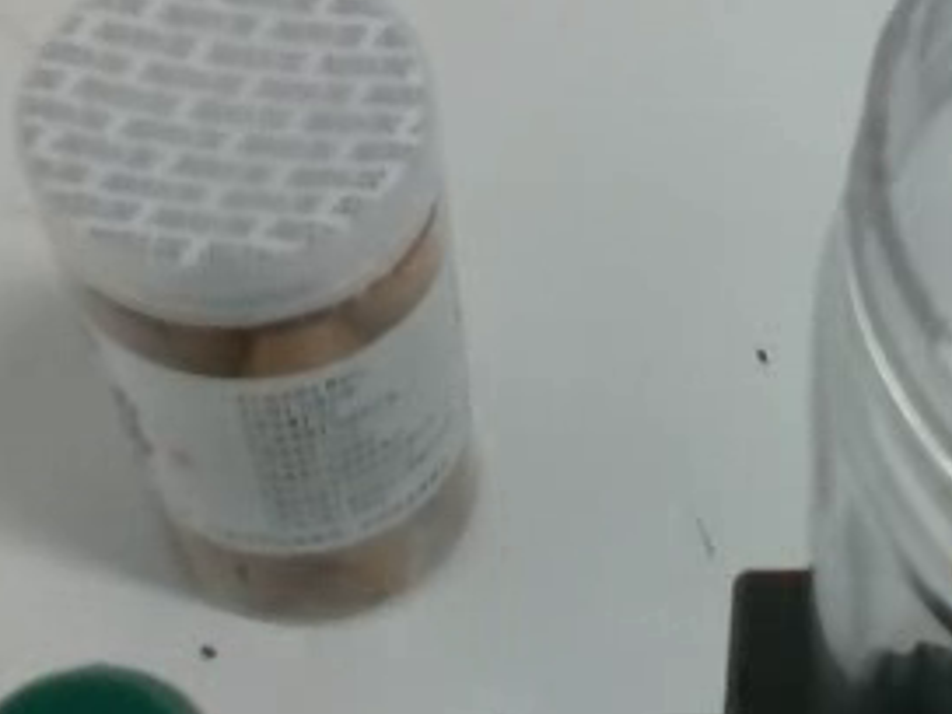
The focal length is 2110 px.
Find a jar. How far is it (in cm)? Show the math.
Position in the image: (225, 117)
Endpoints: (95, 345), (441, 221)
Span in pixels = √((441 − 95)² + (345 − 221)²) = 368 px
Physical span ≈ 5.8 cm
Distance from the camera = focal length × physical span / span in pixels = 2110 × 5.8 / 368 = 33.3 cm
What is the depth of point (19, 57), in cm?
48.6
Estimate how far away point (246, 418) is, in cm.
34.9
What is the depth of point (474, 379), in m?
0.45
